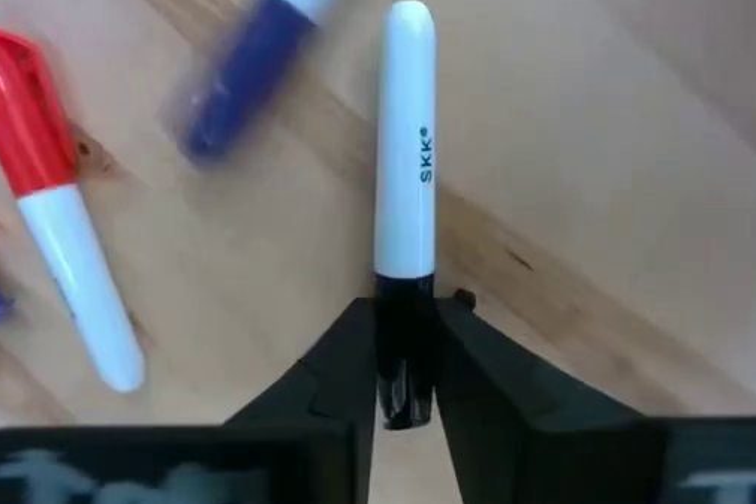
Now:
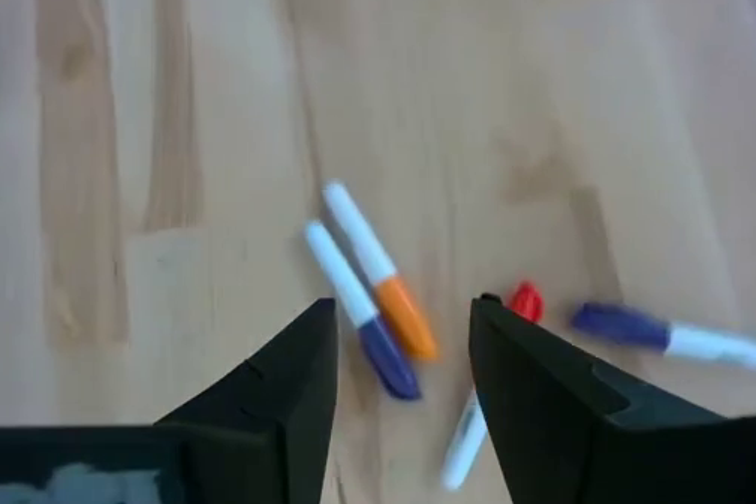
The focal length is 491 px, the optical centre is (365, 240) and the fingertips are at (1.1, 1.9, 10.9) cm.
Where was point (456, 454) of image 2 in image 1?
[85, 332]
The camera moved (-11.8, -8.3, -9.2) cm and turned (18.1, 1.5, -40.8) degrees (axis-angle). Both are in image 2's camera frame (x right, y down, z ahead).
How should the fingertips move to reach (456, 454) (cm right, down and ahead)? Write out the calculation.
Same point in image 1: (85, 332)
Lens distortion: small
Corrected for the turn = (85, 332) rotated by (-18.1, -1.5, 40.8) degrees = (10, 261)
Shift in x = 10 - 456 = -446 px
Pixels from centre = 10 - 365 = -355 px
Depth = (focal length * move right - pixels from centre * move ahead) / shift = (491 * (-11.8) - (-355) * (-9.2)) / (-446) = (-5793.8 - 3266) / (-446) = -9059.8 / (-446) = 20.3 cm
Right of the camera = (x - centre x) * depth / focal length = (456 - 365) * 20.3 / 491 = 3.8 cm
Down from the camera = (y - centre y) * depth / focal length = (454 - 240) * 20.3 / 491 = 8.8 cm
From the fingertips = (right, down, depth) - fingertips = (3.8, 8.8, 20.3) - (1.1, 1.9, 10.9) = (2.7, 6.9, 9.4) cm
Between the fingers? no
